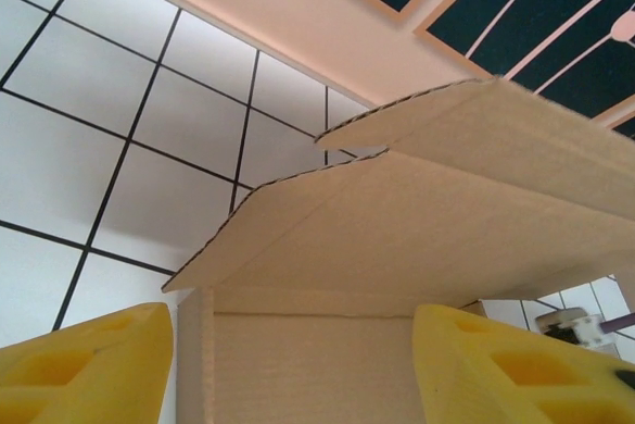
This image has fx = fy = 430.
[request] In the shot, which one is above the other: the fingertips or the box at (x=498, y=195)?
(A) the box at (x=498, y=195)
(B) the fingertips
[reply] (A) the box at (x=498, y=195)
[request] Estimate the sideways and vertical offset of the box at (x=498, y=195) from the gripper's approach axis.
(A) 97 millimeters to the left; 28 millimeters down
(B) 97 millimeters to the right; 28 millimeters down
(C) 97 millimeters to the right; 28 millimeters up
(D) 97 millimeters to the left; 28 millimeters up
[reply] (B) 97 millimeters to the right; 28 millimeters down
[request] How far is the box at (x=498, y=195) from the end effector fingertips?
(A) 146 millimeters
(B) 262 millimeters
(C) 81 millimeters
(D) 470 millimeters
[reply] (A) 146 millimeters
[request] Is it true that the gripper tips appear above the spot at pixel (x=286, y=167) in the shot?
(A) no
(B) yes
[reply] (A) no
